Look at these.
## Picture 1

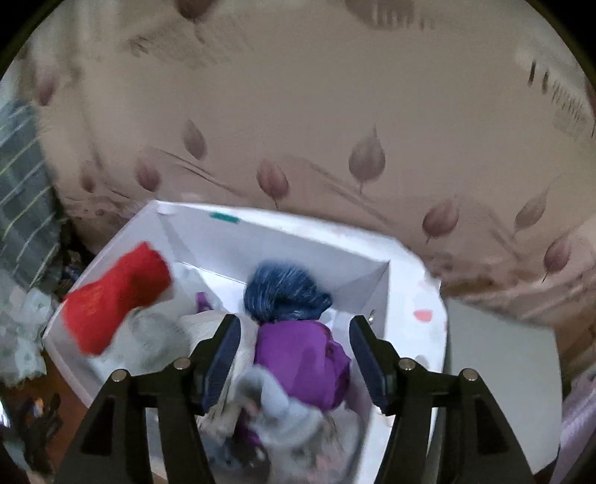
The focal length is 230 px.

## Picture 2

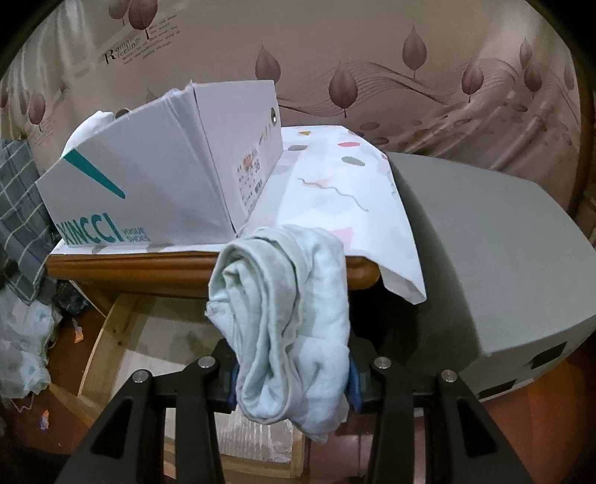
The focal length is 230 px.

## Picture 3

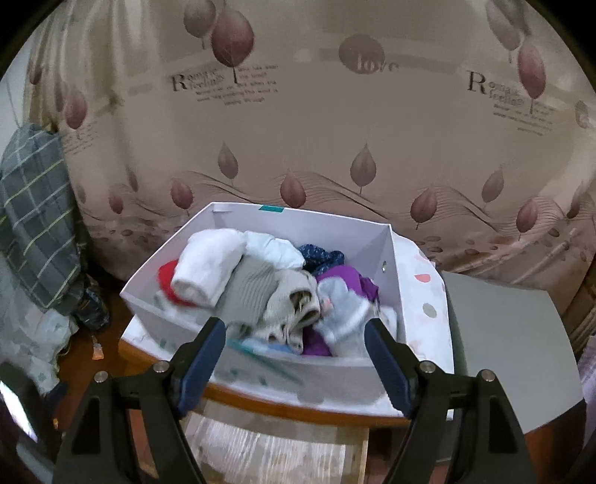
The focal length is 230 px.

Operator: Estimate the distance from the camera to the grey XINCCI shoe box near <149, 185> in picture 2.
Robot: 5.1 inches.
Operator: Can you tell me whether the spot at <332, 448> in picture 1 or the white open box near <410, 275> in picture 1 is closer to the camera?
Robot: The spot at <332, 448> in picture 1.
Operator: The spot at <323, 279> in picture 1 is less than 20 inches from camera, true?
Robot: Yes.
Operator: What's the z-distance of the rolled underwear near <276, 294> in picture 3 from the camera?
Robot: 8.3 inches.
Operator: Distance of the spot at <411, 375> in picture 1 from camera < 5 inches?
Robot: Yes.
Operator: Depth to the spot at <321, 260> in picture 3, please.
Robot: 13.6 inches.
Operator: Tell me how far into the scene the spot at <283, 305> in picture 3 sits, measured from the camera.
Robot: 8.0 inches.
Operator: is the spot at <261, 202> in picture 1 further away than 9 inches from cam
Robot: Yes.
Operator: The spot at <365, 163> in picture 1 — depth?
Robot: 11.4 inches.
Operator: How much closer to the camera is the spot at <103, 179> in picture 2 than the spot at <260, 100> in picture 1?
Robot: 5.1 inches.
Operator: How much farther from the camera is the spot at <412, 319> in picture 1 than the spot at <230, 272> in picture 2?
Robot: 7.8 inches.
